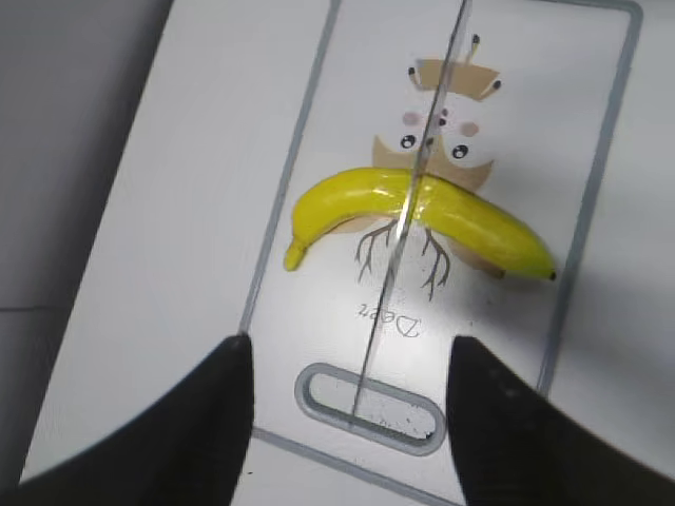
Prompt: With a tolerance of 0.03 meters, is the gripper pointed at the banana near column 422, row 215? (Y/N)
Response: N

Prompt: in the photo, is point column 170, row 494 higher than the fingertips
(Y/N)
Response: N

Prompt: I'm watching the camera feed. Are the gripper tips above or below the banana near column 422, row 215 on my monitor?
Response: below

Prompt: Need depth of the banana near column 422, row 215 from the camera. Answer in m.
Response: 0.342

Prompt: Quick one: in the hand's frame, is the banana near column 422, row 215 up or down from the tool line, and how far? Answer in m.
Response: down by 0.034

